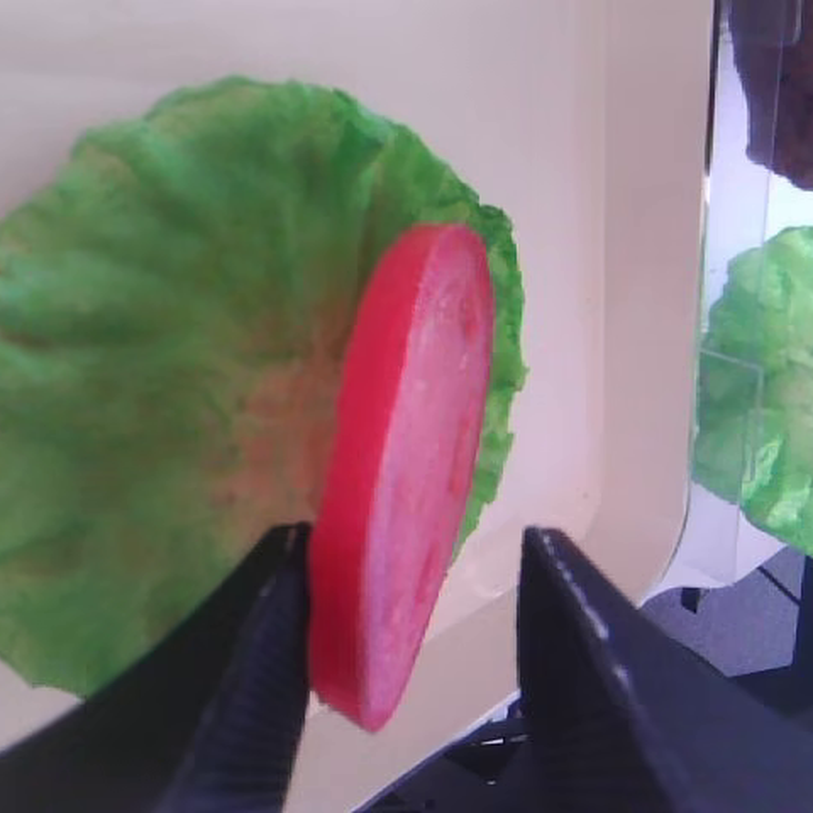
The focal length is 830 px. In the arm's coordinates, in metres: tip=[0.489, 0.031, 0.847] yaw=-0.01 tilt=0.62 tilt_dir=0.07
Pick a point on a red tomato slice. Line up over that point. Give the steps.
Red tomato slice: pixel (402, 507)
Going straight down, the gripper lands at: (275, 454)
Gap right in the image: about -0.007 m, ignoring height (the point only appears right of the landing spot because of the viewpoint)
Gap up in the image: about 0.014 m, ignoring height (the point only appears below the landing spot because of the viewpoint)
Image right, in the arm's axes = (cos(yaw), sin(yaw)) = (cos(-0.01), sin(-0.01)) = (1.000, -0.010)
Image up, in the arm's axes = (-sin(yaw), cos(yaw)) = (0.010, 1.000)
Move = gap right * image right + gap up * image up = -0.007 * (1.000, -0.010) + 0.014 * (0.010, 1.000) = (-0.007, 0.014) m
Goal = tip + move = (0.489, 0.031) + (-0.007, 0.014) = (0.482, 0.045) m
Length of the move = sqrt((-0.007)^2 + 0.014^2) = 0.016 m
Lined up already (within 0.02 m)? 0.016 < 0.02, so yes
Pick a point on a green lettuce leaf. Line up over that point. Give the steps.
Green lettuce leaf: pixel (124, 441)
Going straight down, the gripper lands at: (275, 454)
Gap right in the image: about -0.027 m
Gap up in the image: about 0.011 m
Image right, in the arm's axes = (cos(yaw), sin(yaw)) = (cos(-0.01), sin(-0.01)) = (1.000, -0.010)
Image up, in the arm's axes = (-sin(yaw), cos(yaw)) = (0.010, 1.000)
Move = gap right * image right + gap up * image up = -0.027 * (1.000, -0.010) + 0.011 * (0.010, 1.000) = (-0.027, 0.011) m
Goal = tip + move = (0.489, 0.031) + (-0.027, 0.011) = (0.462, 0.042) m
Length of the move = sqrt((-0.027)^2 + 0.011^2) = 0.029 m
Lined up already (within 0.02 m)? 0.029 >= 0.02, so no
